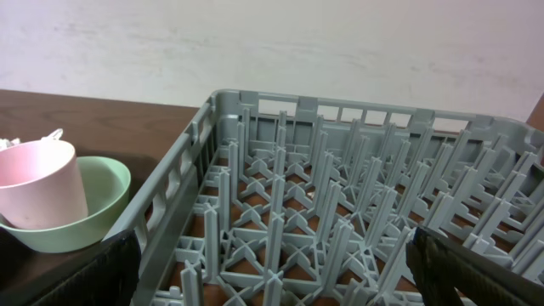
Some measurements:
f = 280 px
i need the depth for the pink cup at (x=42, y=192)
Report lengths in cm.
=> ~23.7 centimetres
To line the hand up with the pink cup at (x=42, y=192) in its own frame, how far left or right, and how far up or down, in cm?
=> 19.7 centimetres left, 5.9 centimetres down
